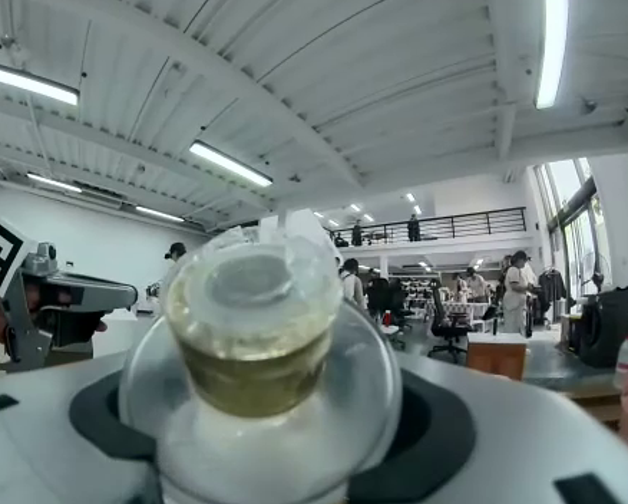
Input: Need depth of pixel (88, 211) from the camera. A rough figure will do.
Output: approximately 321 cm
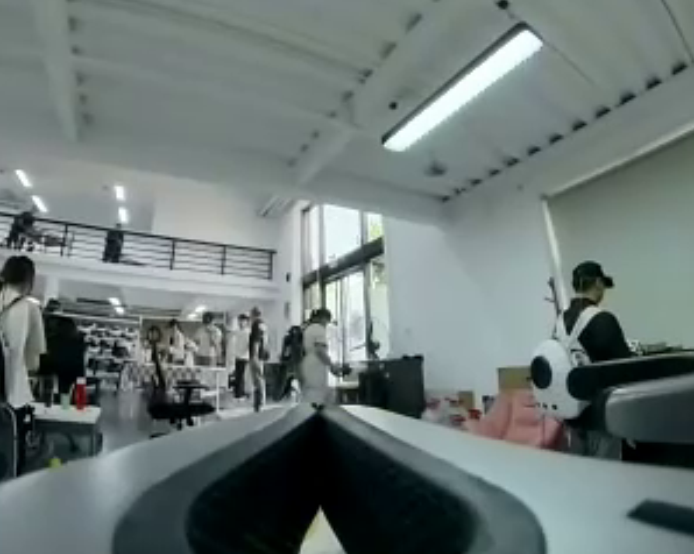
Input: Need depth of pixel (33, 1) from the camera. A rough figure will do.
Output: approximately 98 cm
